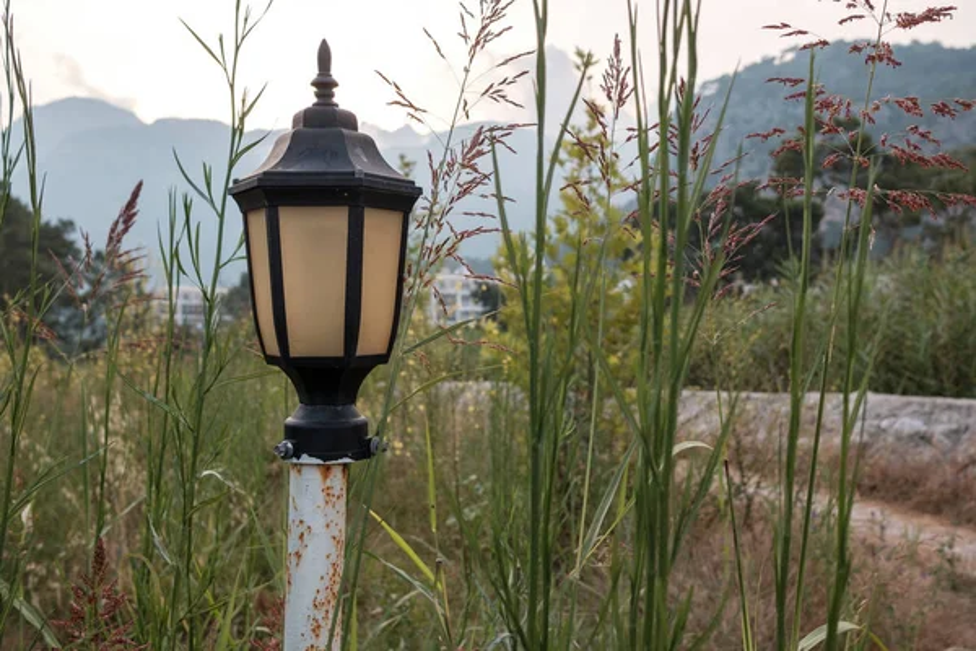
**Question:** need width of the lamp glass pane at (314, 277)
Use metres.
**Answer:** 0.062 metres

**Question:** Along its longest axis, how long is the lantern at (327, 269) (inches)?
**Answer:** 16.6 inches

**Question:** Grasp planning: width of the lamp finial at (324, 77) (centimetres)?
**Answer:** 2.3 centimetres

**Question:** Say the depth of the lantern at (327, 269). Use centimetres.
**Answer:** 128.9 centimetres

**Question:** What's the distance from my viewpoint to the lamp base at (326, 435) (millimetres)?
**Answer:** 1289 millimetres

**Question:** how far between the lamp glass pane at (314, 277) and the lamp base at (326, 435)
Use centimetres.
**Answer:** 15.8 centimetres

